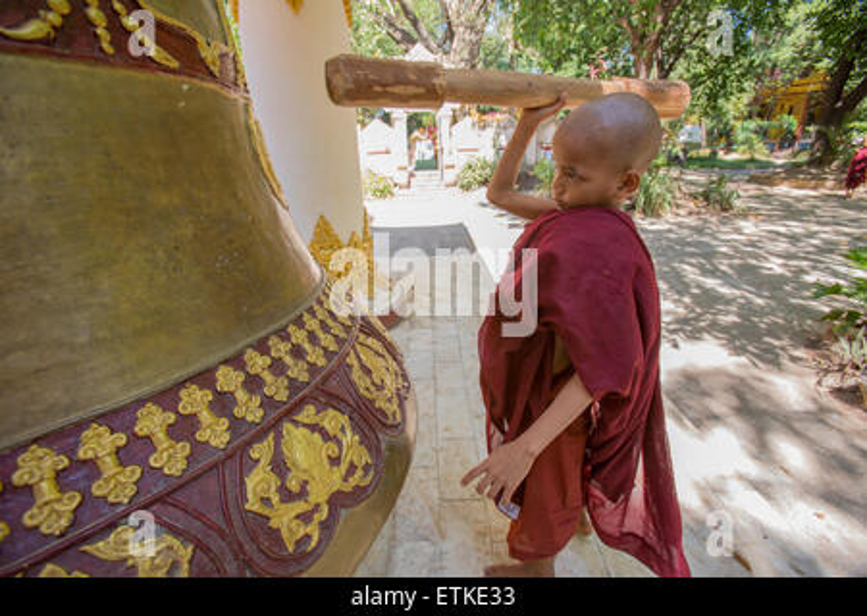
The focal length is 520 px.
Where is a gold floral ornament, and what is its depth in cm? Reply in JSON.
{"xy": [307, 474], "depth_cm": 75.4}
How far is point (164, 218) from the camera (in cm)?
72.9
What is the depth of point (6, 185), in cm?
62.4
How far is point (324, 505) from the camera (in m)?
0.753
